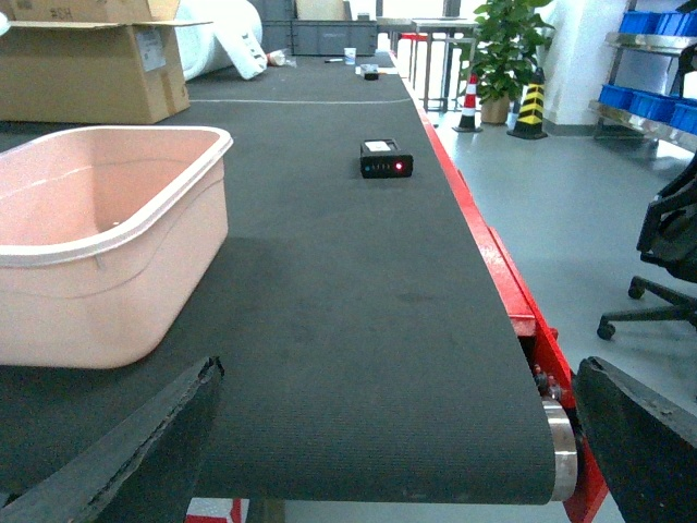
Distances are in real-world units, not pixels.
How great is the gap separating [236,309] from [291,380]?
0.124m

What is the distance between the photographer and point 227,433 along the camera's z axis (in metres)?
0.350

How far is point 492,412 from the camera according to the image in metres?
0.361

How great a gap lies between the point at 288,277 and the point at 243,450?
0.759 ft

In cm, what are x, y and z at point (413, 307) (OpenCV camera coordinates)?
(6.2, 4.0, 47.8)

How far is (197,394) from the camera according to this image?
0.295ft

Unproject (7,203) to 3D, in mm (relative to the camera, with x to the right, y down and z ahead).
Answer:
(-379, -75, 470)

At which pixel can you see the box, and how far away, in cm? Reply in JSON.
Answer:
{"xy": [99, 251], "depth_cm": 30.8}

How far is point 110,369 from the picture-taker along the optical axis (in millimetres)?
397

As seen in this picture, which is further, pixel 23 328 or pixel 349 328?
pixel 349 328

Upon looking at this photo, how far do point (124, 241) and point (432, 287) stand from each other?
32.7cm

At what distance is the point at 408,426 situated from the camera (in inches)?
13.93

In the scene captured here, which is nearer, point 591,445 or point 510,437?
point 591,445

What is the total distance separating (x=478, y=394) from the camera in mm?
375

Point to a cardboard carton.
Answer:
[93,65]

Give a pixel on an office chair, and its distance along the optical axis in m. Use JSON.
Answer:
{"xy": [670, 251], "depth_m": 1.420}

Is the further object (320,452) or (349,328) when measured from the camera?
(349,328)

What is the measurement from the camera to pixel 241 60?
1874 mm

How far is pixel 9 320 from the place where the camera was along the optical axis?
350 mm

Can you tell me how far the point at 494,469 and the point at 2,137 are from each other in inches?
51.82
